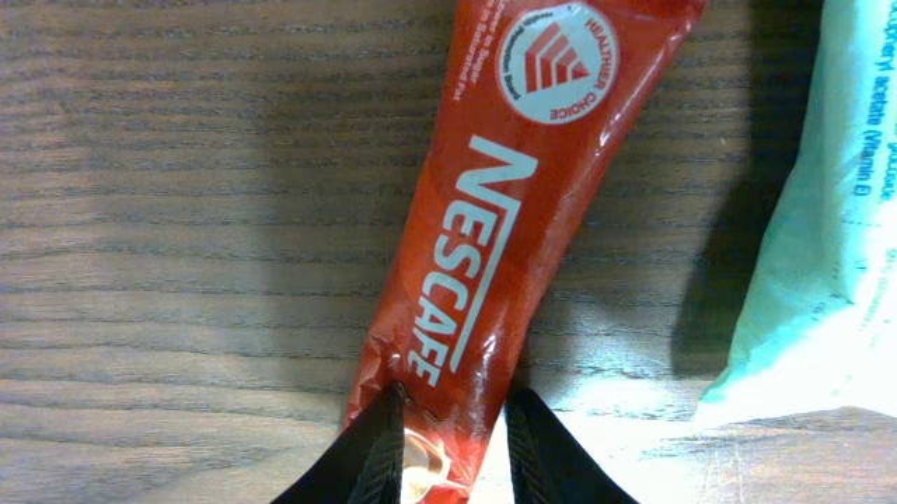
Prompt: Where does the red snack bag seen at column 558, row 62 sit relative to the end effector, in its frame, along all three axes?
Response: 0.6 inches right, then 2.7 inches up, then 0.1 inches back

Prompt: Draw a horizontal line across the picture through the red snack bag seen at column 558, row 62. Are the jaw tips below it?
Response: yes

